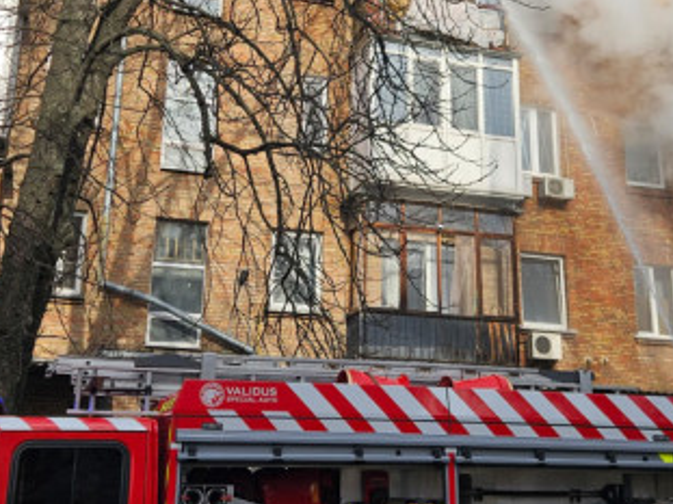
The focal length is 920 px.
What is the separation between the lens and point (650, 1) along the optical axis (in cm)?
1947

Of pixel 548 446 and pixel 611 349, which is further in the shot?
pixel 611 349

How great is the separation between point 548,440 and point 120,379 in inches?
118

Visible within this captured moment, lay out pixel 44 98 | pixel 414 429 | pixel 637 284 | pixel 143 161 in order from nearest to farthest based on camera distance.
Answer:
pixel 414 429
pixel 44 98
pixel 143 161
pixel 637 284

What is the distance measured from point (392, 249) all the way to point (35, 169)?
3.36m

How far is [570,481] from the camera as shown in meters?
6.62

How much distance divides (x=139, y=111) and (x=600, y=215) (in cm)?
972

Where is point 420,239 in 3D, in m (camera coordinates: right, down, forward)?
(1.57, -0.26, 17.27)

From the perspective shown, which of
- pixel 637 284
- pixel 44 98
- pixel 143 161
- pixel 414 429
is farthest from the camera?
pixel 637 284

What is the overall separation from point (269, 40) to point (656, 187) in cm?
890

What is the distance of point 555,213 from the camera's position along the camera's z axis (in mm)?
18951

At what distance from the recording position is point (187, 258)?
1652 centimetres

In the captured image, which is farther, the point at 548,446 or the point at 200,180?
the point at 200,180

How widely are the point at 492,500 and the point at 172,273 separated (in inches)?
425

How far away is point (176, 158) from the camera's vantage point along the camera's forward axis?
54.5 ft

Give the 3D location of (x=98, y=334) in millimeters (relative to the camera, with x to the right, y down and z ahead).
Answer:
(-3953, 1349, 15459)

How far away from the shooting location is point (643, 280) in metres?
19.4

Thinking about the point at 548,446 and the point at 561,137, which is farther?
the point at 561,137

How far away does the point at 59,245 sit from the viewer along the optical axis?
27.0 ft

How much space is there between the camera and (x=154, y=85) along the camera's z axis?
16.3m

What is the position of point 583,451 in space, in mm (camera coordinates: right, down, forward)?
(1687, 1352, 6491)

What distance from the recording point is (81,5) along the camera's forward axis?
8.48 m

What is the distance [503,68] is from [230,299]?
6.97 meters
